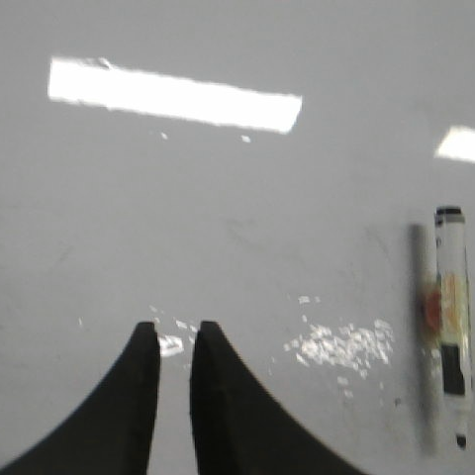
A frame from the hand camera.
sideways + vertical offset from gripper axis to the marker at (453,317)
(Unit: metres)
Move the gripper 0.161 meters to the right and 0.082 meters down.
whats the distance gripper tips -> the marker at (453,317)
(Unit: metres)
About 0.232 meters from the marker at (453,317).
